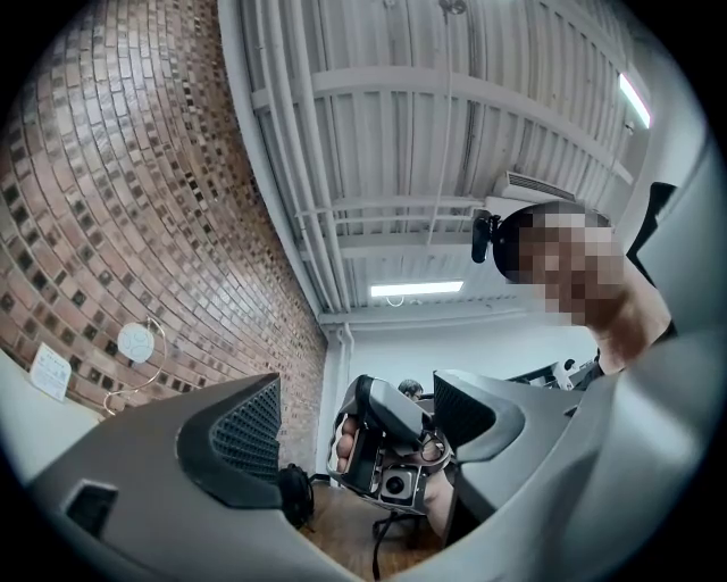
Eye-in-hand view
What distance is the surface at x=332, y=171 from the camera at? The depth is 1.60 m.
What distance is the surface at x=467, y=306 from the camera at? The depth is 3.01 m.
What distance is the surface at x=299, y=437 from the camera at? The depth is 1.58 m.
